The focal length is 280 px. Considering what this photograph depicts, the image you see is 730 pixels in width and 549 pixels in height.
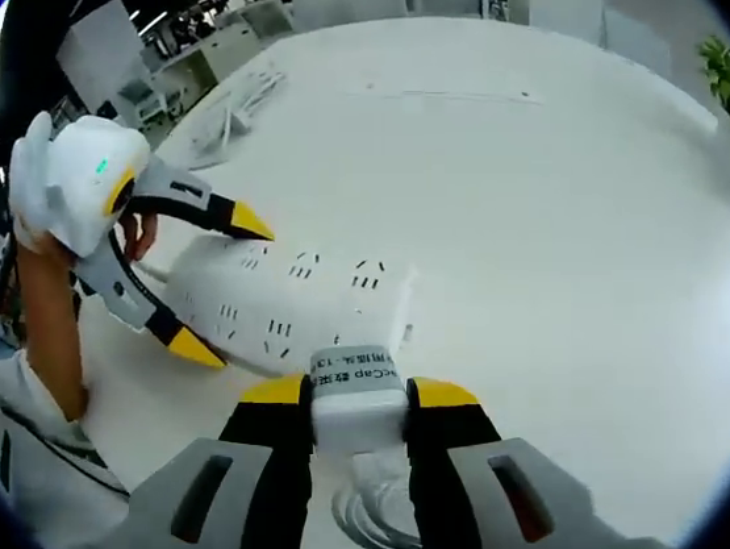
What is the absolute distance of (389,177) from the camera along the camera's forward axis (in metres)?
0.248

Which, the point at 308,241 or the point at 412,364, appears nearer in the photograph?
the point at 412,364

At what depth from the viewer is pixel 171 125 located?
7.203ft

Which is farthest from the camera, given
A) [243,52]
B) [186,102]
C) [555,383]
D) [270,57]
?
[186,102]

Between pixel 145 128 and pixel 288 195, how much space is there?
3.401 meters

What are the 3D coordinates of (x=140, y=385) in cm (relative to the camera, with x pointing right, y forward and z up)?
(-22.5, 19.5, -11.6)

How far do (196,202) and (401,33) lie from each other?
66.2cm

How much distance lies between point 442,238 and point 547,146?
180 mm

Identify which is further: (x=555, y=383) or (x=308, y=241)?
(x=308, y=241)

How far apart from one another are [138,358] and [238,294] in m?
0.164

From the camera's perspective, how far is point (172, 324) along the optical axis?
0.509 ft

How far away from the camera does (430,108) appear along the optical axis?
0.294 meters

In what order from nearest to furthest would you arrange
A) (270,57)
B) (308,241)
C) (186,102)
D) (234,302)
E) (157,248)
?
(234,302)
(308,241)
(157,248)
(270,57)
(186,102)

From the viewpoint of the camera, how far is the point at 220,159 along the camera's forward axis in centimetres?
33.5

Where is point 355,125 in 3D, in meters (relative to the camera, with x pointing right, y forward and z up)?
(-0.011, 0.302, 0.179)

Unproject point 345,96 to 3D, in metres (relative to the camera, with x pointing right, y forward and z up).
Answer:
(-0.028, 0.346, 0.259)

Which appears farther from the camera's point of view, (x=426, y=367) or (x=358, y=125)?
(x=358, y=125)

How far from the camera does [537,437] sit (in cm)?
12.8

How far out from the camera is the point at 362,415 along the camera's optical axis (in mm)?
85

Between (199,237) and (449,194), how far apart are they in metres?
0.236

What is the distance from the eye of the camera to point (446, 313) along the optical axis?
180 millimetres

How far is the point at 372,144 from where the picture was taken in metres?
0.276

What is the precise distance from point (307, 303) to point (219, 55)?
313.3 centimetres
